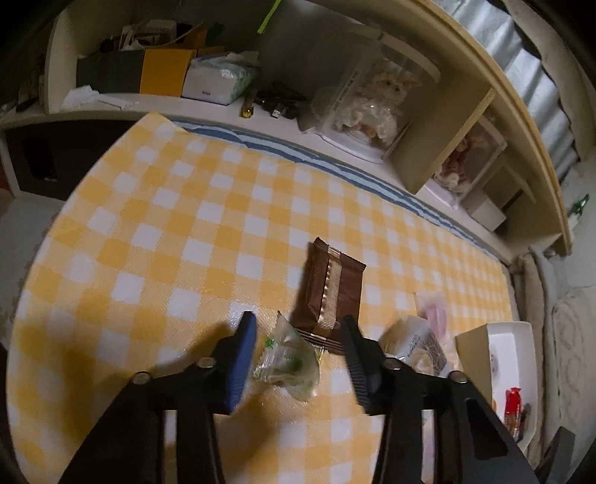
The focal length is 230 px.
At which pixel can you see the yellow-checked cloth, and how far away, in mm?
[157, 230], 150 mm

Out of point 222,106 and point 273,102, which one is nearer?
point 222,106

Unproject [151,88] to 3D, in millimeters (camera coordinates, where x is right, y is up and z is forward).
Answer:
(-213, 246, 225)

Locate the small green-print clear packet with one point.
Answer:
(287, 367)

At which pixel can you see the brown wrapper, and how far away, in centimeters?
(330,290), 17.8 centimeters

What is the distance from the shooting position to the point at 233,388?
0.073 metres

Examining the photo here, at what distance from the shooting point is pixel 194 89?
0.815ft

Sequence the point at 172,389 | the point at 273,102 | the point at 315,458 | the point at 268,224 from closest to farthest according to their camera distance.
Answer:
1. the point at 172,389
2. the point at 315,458
3. the point at 268,224
4. the point at 273,102

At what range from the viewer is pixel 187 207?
0.170m

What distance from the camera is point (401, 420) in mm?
52

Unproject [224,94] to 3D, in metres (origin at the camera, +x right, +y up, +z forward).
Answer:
(-0.102, 0.223, 0.257)

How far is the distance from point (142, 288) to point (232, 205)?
98 millimetres

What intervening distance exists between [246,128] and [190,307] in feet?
0.742

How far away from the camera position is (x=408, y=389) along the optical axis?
0.064 m

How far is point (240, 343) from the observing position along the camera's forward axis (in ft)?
0.306

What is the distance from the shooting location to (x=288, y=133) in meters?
0.290

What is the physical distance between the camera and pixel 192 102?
250 mm

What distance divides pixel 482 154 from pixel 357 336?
47.1 cm

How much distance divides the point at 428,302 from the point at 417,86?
0.319m

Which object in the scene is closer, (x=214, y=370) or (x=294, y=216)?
(x=214, y=370)
